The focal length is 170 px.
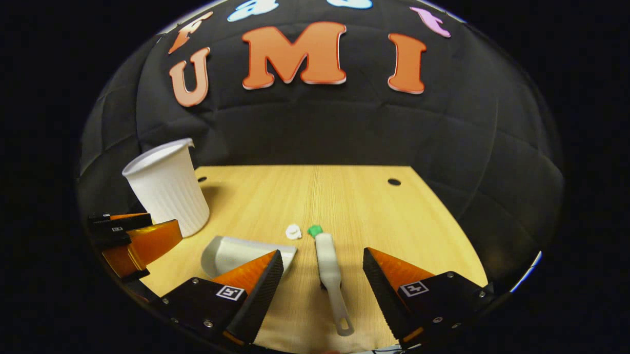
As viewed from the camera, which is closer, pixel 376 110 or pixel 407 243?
pixel 407 243

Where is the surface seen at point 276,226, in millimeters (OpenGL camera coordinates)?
(-90, -131, -359)

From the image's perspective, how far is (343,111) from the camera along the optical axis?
0.50 meters

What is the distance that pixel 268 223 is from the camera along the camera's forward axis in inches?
14.58

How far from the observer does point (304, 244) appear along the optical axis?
312mm

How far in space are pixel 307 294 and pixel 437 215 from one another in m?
0.40

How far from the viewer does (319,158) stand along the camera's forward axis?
62.7 centimetres

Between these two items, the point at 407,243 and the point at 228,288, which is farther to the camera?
the point at 407,243

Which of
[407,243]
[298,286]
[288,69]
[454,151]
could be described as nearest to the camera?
[298,286]

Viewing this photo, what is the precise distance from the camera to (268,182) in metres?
0.54

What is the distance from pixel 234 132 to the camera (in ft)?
1.89

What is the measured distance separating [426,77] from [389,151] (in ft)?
1.24

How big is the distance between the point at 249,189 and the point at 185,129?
44.9cm

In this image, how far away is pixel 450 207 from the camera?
58.4 cm

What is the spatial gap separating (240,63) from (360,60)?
16.02 inches

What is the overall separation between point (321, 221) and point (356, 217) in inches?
3.40

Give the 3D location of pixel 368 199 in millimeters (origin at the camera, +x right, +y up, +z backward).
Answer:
(153, -73, -443)

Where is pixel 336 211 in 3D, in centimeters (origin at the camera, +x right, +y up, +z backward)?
(5.3, -10.0, -40.4)

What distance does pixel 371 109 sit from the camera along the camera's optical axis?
48.7 centimetres

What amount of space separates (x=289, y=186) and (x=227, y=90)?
1.552ft

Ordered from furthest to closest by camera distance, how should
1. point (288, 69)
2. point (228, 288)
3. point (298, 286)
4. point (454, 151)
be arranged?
point (454, 151) > point (288, 69) > point (298, 286) > point (228, 288)

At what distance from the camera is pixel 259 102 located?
1.627ft

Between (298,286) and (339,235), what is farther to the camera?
(339,235)
